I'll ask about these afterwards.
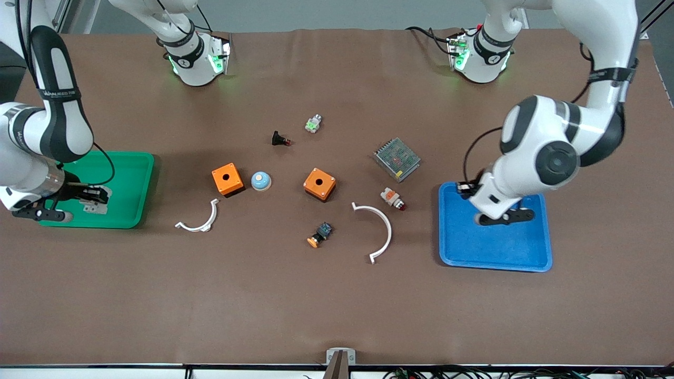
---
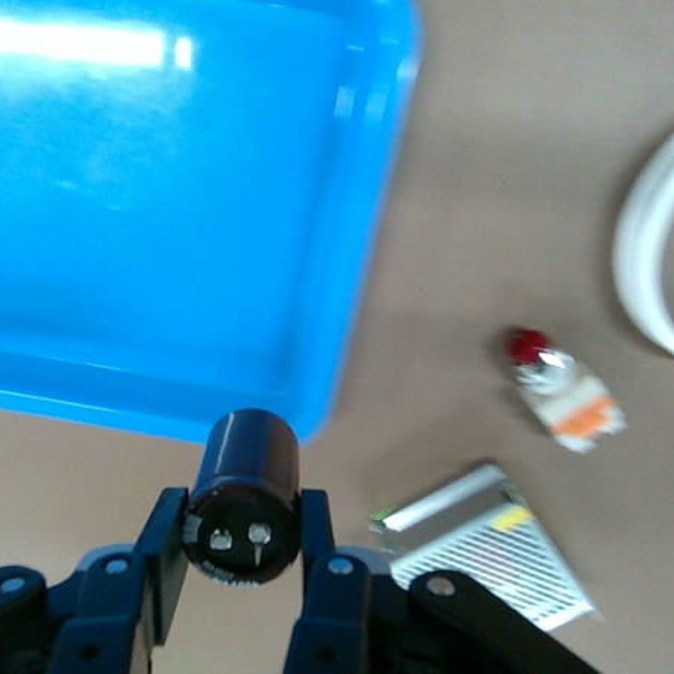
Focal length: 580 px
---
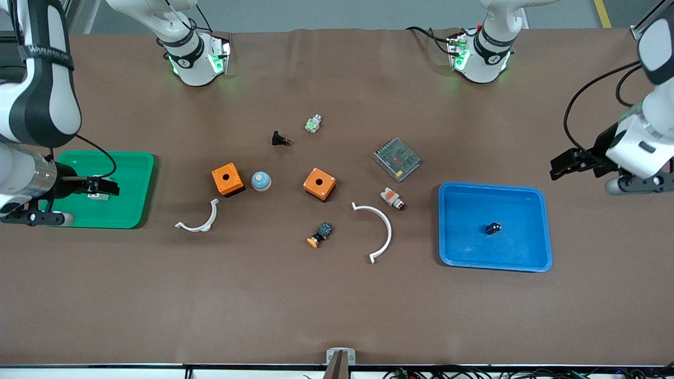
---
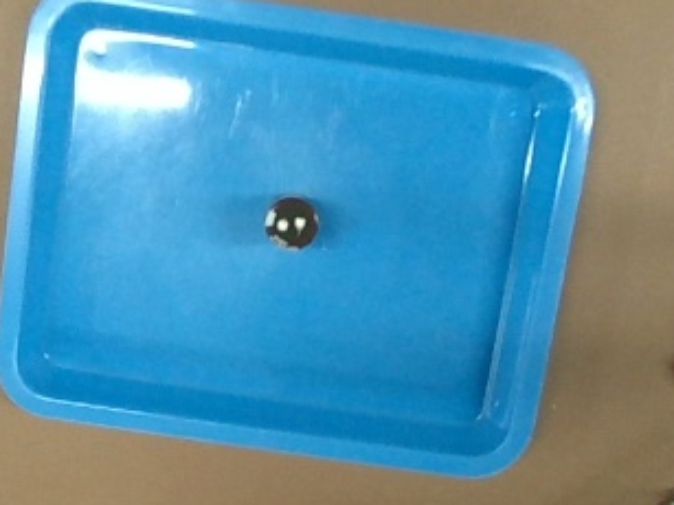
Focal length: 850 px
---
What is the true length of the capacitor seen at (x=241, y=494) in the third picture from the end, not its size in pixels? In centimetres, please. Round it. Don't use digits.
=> Five centimetres
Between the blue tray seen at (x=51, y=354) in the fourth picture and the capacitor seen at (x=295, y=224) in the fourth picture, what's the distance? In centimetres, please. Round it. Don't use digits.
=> Eighteen centimetres
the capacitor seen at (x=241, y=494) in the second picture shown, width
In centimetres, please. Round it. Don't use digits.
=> Three centimetres
